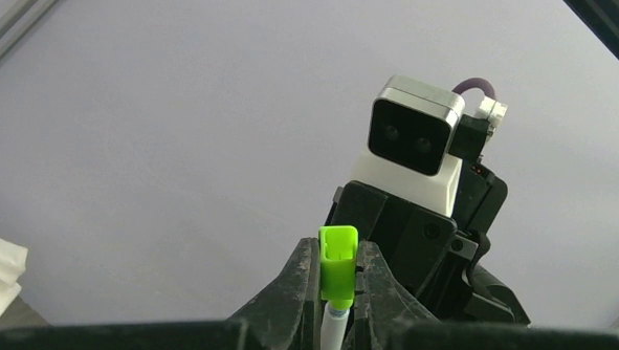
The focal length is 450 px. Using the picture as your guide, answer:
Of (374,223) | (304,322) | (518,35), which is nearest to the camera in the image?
(304,322)

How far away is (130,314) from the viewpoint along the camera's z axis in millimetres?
725

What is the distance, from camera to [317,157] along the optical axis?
72.1 centimetres

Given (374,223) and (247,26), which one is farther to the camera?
(247,26)

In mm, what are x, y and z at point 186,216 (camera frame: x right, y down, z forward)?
(-191, 65, 723)

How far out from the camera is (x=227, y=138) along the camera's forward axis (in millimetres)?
722

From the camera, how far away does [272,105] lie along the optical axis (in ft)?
2.364

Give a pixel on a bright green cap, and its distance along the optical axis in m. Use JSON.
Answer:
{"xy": [337, 264], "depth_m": 0.117}

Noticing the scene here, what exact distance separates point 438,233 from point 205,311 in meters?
0.590

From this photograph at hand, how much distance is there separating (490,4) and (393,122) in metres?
0.604

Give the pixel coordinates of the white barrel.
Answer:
(331, 331)

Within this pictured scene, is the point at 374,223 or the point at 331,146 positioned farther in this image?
the point at 331,146

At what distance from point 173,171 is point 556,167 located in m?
0.620

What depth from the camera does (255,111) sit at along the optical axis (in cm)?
72.1

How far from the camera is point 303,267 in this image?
113 mm

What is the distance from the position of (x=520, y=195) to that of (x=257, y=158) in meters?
0.432

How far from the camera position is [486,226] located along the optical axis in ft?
1.047

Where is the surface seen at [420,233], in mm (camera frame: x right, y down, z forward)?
(54, 28, 215)

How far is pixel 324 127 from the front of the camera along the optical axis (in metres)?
0.721
